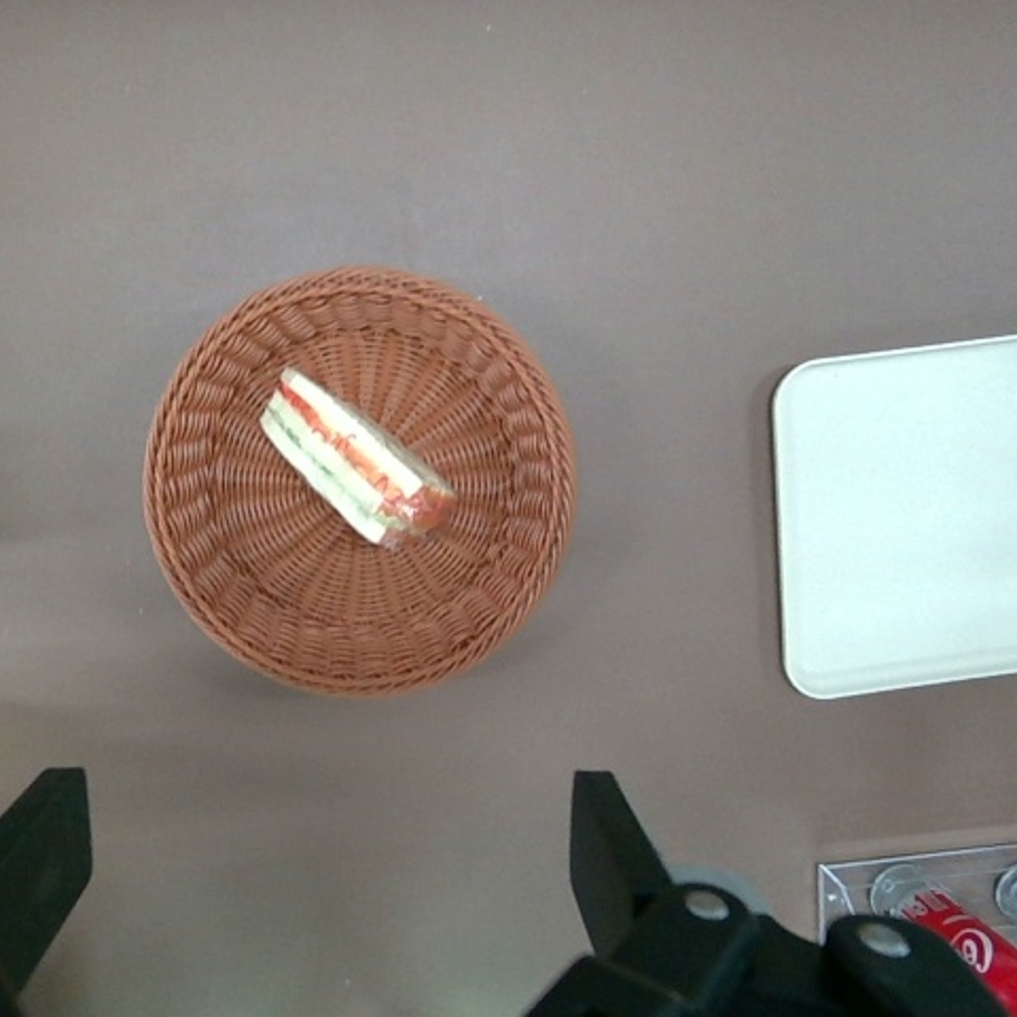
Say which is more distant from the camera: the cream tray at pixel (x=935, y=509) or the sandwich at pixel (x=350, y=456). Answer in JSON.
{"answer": "cream tray"}
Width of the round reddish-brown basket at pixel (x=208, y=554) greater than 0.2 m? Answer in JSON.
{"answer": true}
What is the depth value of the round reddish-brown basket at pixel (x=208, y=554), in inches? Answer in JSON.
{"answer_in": 23.2}
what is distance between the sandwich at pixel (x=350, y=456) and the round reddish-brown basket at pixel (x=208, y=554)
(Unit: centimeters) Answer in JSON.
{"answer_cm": 14.8}
